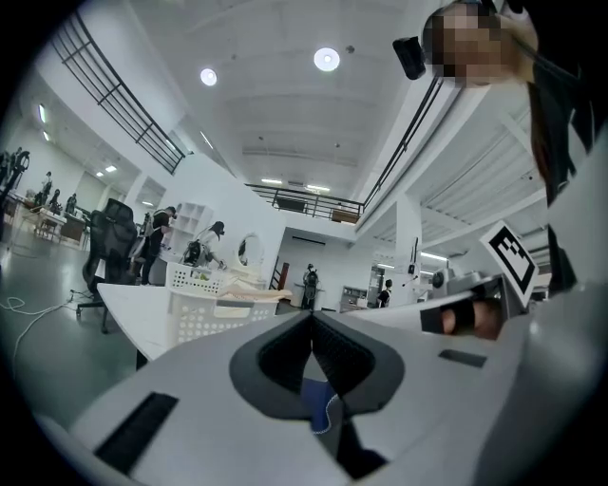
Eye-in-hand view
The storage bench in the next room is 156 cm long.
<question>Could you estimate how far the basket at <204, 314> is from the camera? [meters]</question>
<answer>approx. 0.21 meters</answer>
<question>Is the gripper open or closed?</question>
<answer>The gripper is closed, with its tips meeting.</answer>
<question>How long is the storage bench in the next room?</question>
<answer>The storage bench is 156 cm long.</answer>
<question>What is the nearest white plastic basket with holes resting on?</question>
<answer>A white table</answer>
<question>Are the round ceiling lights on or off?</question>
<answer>Switched on</answer>
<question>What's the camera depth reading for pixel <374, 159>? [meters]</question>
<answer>approx. 3.93 meters</answer>
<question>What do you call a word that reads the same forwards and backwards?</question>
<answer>A word that reads the same both ways is called a palindrome.</answer>
